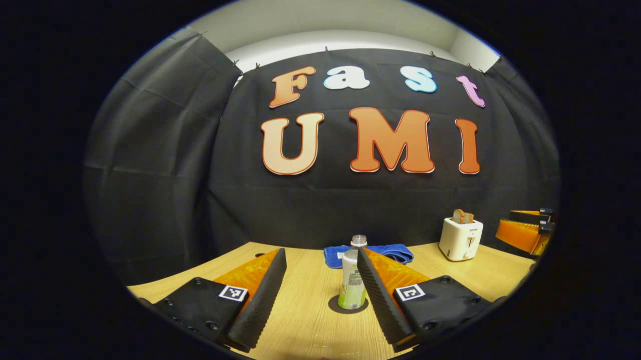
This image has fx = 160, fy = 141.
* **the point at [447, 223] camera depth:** 46.1 cm
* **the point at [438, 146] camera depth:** 50.1 cm
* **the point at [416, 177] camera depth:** 52.9 cm
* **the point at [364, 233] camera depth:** 58.6 cm
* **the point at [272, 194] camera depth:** 64.1 cm
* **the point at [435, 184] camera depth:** 51.6 cm
